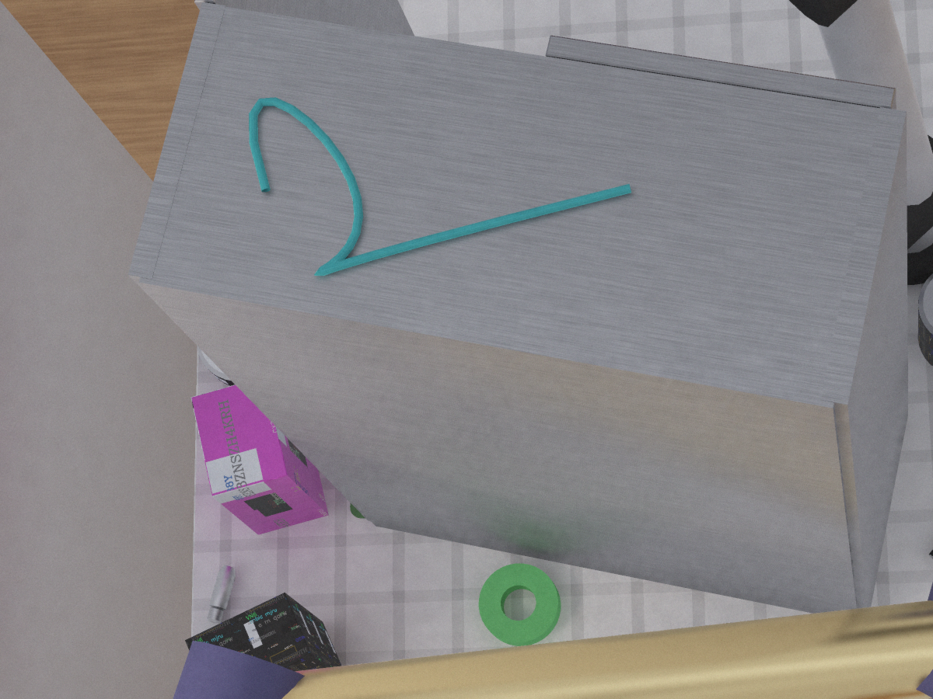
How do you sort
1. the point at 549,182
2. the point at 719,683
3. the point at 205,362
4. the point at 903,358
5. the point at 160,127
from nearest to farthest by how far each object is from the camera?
the point at 549,182 < the point at 719,683 < the point at 903,358 < the point at 205,362 < the point at 160,127

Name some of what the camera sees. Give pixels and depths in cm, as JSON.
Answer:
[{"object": "plug", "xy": [221, 593], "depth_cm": 234.0}]

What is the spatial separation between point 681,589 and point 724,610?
0.04m

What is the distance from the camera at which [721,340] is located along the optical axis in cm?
155.6

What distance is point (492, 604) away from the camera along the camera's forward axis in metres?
2.29

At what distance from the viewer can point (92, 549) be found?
106.90 inches

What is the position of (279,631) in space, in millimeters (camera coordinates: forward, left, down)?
(2181, 159, 240)

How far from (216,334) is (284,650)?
0.52 m

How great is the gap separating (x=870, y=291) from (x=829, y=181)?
0.07 metres

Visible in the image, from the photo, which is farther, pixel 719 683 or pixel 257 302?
pixel 719 683

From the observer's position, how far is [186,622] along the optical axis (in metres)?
3.06

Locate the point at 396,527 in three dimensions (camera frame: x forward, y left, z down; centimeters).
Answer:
(233.0, 6.3, 16.2)

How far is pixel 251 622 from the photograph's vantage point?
2188 millimetres

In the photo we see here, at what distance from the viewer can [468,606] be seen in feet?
7.59

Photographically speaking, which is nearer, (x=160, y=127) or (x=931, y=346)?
(x=931, y=346)

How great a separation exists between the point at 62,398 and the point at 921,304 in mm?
921

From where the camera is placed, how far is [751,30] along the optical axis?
242.0cm

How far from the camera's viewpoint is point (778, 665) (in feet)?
6.25
